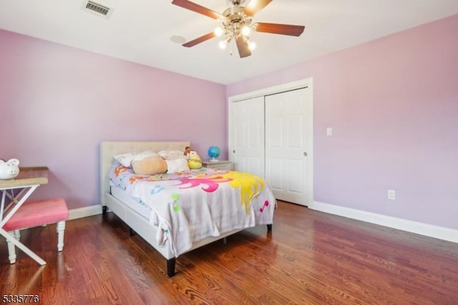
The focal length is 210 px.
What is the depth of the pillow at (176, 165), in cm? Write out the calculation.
Opposite edges: (167, 166), (187, 164)
Real size: about 30.6 cm
Size in the image = sqrt((187 - 167)^2 + (166 - 164)^2) = 20 px
Distance = focal length * real size / size in the image = 210 * 30.6 / 20 = 321.3 cm
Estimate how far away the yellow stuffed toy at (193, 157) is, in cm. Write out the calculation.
Opposite edges: (188, 146), (197, 169)
Real size: about 39.0 cm
Size in the image = sqrt((197 - 188)^2 + (169 - 146)^2) = 25 px
Distance = focal length * real size / size in the image = 210 * 39.0 / 25 = 327.6 cm
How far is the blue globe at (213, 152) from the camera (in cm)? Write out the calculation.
Opposite edges: (214, 145), (214, 160)
Real size: about 31.7 cm
Size in the image = 160 - 145 = 15 px
Distance = focal length * real size / size in the image = 210 * 31.7 / 15 = 443.8 cm
